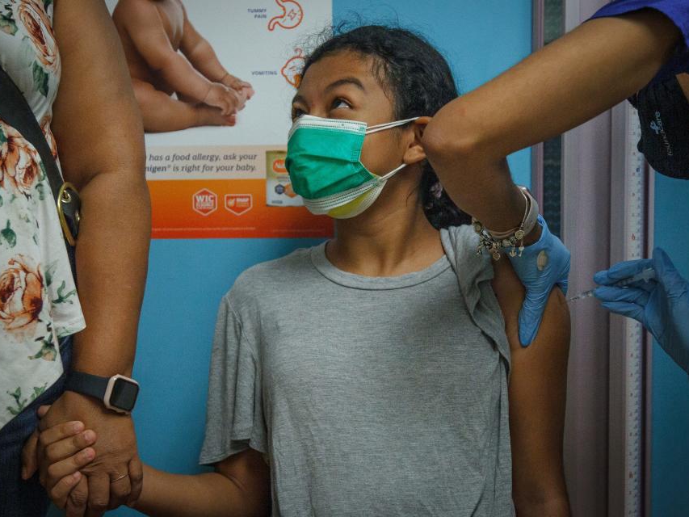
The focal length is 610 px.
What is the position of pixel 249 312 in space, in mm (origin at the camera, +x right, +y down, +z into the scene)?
(-206, 116, 1321)

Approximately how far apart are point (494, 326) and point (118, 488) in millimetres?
742

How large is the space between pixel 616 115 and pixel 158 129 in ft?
3.74

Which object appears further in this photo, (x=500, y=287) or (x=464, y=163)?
(x=500, y=287)

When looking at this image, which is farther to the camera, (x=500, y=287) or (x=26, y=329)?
(x=500, y=287)

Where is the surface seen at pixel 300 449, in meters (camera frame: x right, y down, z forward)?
(-0.08, 0.37, 1.19)

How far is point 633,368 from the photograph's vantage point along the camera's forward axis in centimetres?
146

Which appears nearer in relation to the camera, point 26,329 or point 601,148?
point 26,329

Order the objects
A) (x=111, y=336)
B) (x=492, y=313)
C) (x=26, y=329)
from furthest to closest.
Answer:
(x=492, y=313) → (x=111, y=336) → (x=26, y=329)

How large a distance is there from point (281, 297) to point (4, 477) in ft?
2.04

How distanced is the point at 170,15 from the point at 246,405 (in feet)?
3.20

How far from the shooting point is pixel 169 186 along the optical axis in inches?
61.7

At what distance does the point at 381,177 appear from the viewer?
125cm

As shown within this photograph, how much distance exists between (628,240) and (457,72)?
585 mm

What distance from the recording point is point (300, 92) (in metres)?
1.30

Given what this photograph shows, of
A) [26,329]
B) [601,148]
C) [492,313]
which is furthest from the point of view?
[601,148]

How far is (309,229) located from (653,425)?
99 centimetres

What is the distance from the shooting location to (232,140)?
5.12 ft

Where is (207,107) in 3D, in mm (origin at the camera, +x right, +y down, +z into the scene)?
(-351, -387, 1563)

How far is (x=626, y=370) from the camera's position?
1456 mm

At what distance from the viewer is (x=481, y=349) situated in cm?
122

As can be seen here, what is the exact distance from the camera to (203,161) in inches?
61.5

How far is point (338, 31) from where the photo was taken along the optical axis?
152 centimetres
